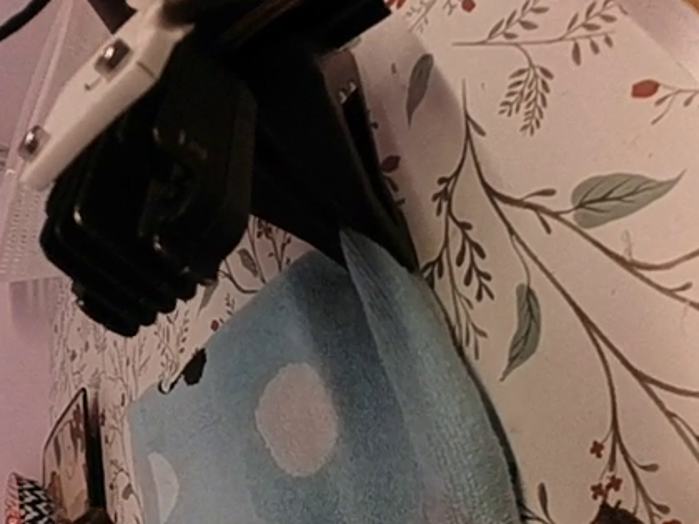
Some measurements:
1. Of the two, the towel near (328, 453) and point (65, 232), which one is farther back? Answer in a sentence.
That would be the towel near (328, 453).
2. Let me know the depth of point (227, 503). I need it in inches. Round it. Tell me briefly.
Looks like 9 in.
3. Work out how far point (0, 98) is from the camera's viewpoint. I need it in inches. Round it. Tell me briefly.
Around 29 in.
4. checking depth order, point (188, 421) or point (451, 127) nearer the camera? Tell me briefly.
Closer: point (451, 127)
